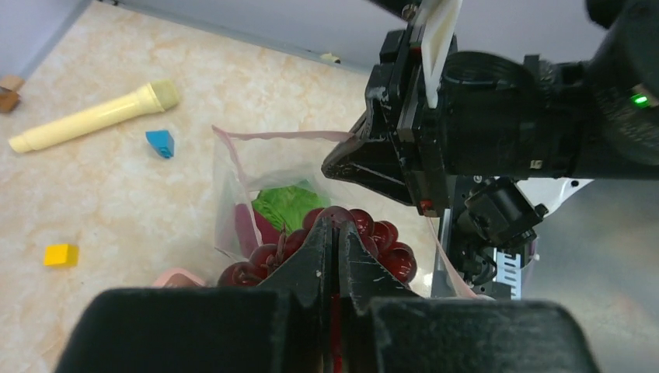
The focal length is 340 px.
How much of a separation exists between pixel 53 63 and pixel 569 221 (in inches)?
35.66

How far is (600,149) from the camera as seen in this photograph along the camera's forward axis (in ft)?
0.48

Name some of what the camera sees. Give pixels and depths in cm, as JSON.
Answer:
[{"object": "beige rolling pin", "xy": [85, 116], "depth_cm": 49.2}, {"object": "blue block", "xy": [161, 142], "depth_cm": 49.0}, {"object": "yellow block", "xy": [60, 255], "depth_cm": 41.9}, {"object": "worktop", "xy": [116, 194], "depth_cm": 48.3}]

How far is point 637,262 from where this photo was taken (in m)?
0.54

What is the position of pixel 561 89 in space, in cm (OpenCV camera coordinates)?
(10.3, -4.4, 15.2)

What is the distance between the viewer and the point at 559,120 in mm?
152

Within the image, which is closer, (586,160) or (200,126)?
(586,160)

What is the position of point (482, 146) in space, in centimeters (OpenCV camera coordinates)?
(7.3, -2.0, 16.7)

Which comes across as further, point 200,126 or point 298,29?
point 298,29

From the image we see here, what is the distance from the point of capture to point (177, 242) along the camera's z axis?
46.7 centimetres

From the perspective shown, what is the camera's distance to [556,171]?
0.534 feet

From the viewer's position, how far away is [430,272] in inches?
19.49

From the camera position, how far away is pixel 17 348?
0.40 meters

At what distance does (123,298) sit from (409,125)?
13.4 centimetres

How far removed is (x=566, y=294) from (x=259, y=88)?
59.3 cm

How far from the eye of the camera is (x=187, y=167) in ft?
1.68

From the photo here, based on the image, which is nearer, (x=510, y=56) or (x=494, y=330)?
(x=494, y=330)

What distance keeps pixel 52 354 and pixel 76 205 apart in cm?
19.1
